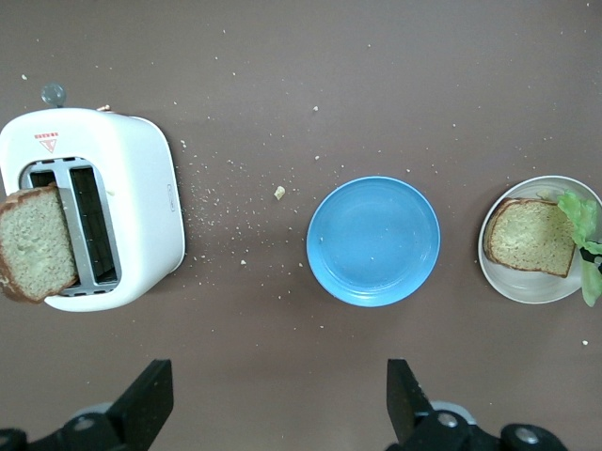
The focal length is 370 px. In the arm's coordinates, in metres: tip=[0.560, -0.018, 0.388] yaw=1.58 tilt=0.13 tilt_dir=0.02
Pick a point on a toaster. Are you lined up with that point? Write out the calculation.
Toaster: pixel (107, 160)
Where the gripper would land: (296, 213)
Offset right in the picture ≈ -0.188 m
Offset up in the picture ≈ 0.090 m
Picture right, in the arm's axes = (cos(yaw), sin(yaw)) = (cos(1.58), sin(1.58)) = (-0.009, 1.000)
Picture up, in the arm's axes = (-sin(yaw), cos(yaw)) = (-1.000, -0.009)
Move = offset right · picture right + offset up · picture up = -0.188 · (-0.009, 1.000) + 0.090 · (-1.000, -0.009) = (-0.088, -0.189) m
Target = tip + move = (0.560, -0.018) + (-0.088, -0.189) = (0.472, -0.207) m
Distance to move = √((-0.088)² + (-0.189)²) = 0.208 m
Lined up (within 0.02 m)? 0.208 ≥ 0.02, so no
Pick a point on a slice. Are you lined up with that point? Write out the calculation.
Slice: pixel (39, 270)
Where the gripper would land: (296, 213)
Offset right in the picture ≈ -0.250 m
Offset up in the picture ≈ -0.014 m
Picture right, in the arm's axes = (cos(yaw), sin(yaw)) = (cos(1.58), sin(1.58)) = (-0.009, 1.000)
Picture up, in the arm's axes = (-sin(yaw), cos(yaw)) = (-1.000, -0.009)
Move = offset right · picture right + offset up · picture up = -0.250 · (-0.009, 1.000) + (-0.014) · (-1.000, -0.009) = (0.016, -0.250) m
Target = tip + move = (0.560, -0.018) + (0.016, -0.250) = (0.576, -0.268) m
Distance to move = √(0.016² + (-0.250)²) = 0.251 m
Lined up (within 0.02 m)? 0.251 ≥ 0.02, so no
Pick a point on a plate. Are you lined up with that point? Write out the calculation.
Plate: pixel (372, 234)
Where the gripper would land: (296, 213)
Offset right in the picture ≈ 0.115 m
Offset up in the picture ≈ -0.034 m
Picture right, in the arm's axes = (cos(yaw), sin(yaw)) = (cos(1.58), sin(1.58)) = (-0.009, 1.000)
Picture up, in the arm's axes = (-sin(yaw), cos(yaw)) = (-1.000, -0.009)
Move = offset right · picture right + offset up · picture up = 0.115 · (-0.009, 1.000) + (-0.034) · (-1.000, -0.009) = (0.033, 0.115) m
Target = tip + move = (0.560, -0.018) + (0.033, 0.115) = (0.593, 0.097) m
Distance to move = √(0.033² + 0.115²) = 0.120 m
Lined up (within 0.02 m)? 0.120 ≥ 0.02, so no
